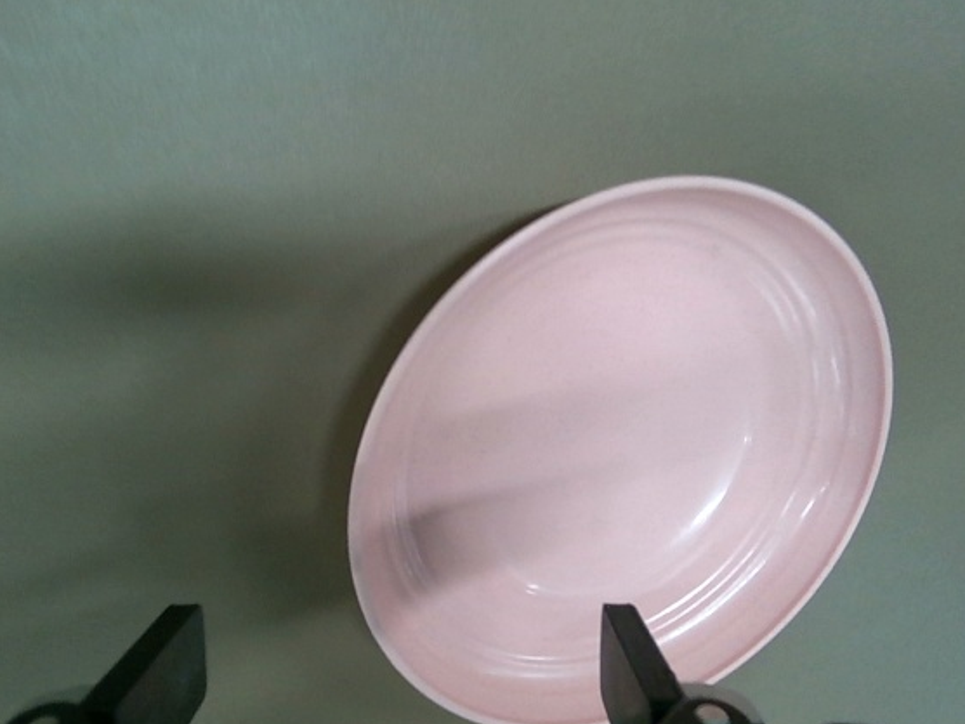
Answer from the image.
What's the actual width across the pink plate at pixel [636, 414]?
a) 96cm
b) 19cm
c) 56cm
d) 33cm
b
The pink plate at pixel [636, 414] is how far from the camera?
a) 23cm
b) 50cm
a
